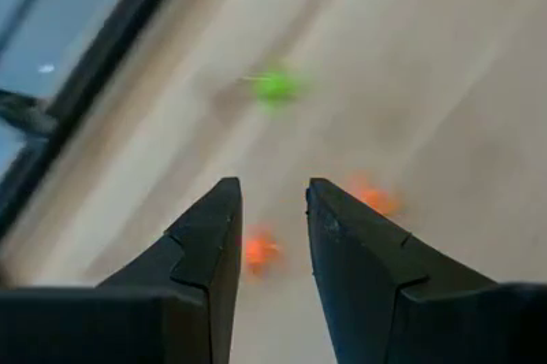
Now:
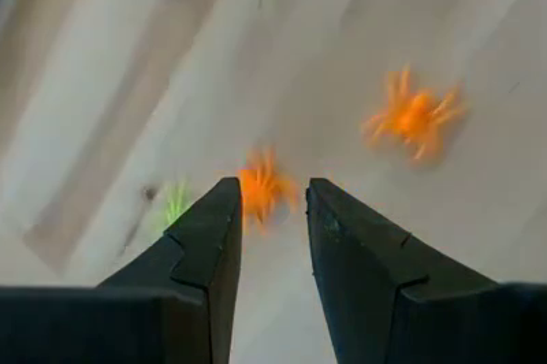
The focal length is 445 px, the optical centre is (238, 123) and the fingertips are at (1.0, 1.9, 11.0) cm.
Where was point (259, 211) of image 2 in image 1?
[258, 269]
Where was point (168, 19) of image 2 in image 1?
[209, 125]
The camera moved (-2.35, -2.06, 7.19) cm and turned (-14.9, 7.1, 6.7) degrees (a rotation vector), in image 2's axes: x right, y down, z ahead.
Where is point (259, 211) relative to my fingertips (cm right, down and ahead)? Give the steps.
In image 1: (258, 269)
Lens distortion: small
With the camera's turn undone = (258, 269) rotated by (14.9, -7.1, -6.7) degrees = (212, 149)
Parallax in y = 149 - 211 = -62 px
Pixels from centre = 149 - 123 = 26 px
Depth = (focal length * move down - pixels from centre * move ahead) / parallax = (445 * (-2.06) - 26 * 7.19) / (-62) = (-916.7 - 186.94) / (-62) = -1103.64 / (-62) = 17.8 cm
Right of the camera = (x - centre x) * depth / focal length = (259 - 238) * 17.8 / 445 = 0.8 cm
Down from the camera = (y - centre y) * depth / focal length = (211 - 123) * 17.8 / 445 = 3.5 cm
Offset = (right, down, depth) - fingertips = (0.8, 3.5, 17.8) - (1.0, 1.9, 11.0) = (-0.2, 1.6, 6.8) cm
Would the fingertips close on that exact spot? no
